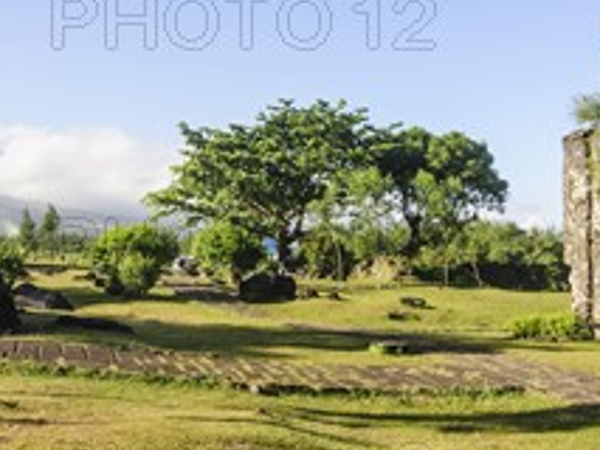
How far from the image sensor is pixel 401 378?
11.2 meters

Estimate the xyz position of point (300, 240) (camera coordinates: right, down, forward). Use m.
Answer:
(0.05, 0.64, 42.39)

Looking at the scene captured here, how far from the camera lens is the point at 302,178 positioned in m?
41.1

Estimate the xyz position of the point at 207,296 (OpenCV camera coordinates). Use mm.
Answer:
(-2789, 2066, 25932)

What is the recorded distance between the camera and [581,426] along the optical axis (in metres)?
9.05

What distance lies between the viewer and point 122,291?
83.0 feet

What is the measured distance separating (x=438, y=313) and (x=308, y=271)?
20820 mm

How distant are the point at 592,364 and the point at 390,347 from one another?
3.19 meters

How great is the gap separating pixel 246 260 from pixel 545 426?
19663 millimetres

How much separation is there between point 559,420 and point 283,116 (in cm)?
3532

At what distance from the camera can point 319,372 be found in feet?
37.3

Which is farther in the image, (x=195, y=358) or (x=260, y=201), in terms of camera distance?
(x=260, y=201)

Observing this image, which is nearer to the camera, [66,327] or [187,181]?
[66,327]

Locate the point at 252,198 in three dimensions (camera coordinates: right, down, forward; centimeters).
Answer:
(-231, -143, 4106)

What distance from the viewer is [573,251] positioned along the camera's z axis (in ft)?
57.6

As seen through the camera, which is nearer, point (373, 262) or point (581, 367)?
point (581, 367)

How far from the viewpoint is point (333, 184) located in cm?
3954

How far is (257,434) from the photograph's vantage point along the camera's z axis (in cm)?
708

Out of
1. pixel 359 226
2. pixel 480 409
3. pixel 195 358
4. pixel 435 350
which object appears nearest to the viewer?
pixel 480 409

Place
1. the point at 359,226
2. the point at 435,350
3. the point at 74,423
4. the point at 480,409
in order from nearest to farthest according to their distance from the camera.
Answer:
the point at 74,423
the point at 480,409
the point at 435,350
the point at 359,226

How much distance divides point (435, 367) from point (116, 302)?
1245cm

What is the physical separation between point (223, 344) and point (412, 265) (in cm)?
2478

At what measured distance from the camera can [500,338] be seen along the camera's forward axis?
17.1 metres
